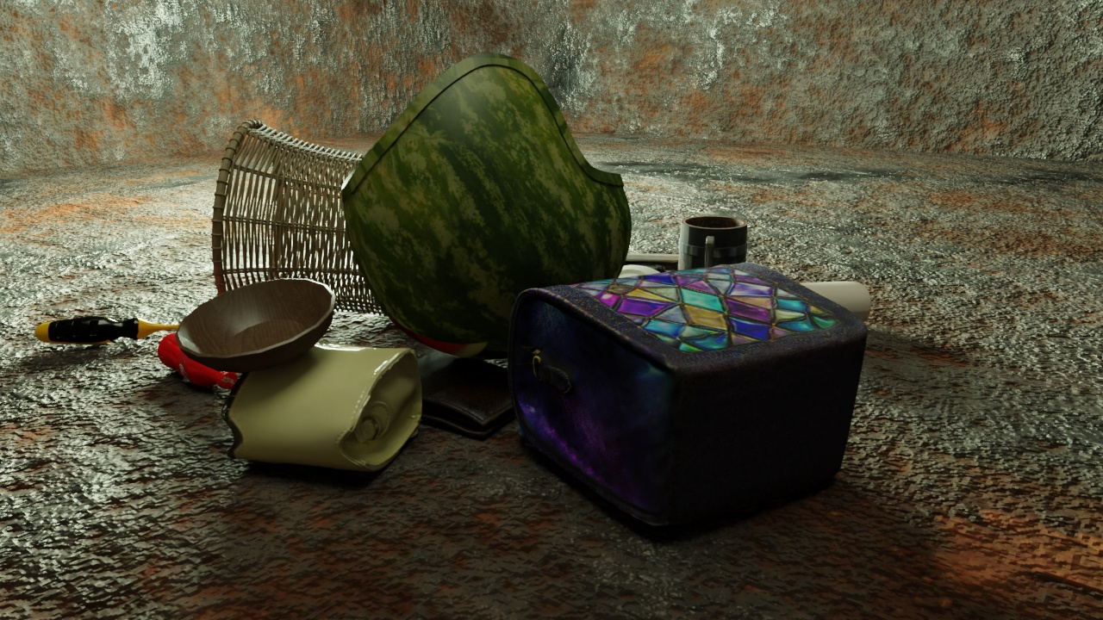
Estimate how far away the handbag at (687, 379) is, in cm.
58.6
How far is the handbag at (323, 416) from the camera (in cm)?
60.4
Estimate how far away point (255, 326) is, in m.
0.58
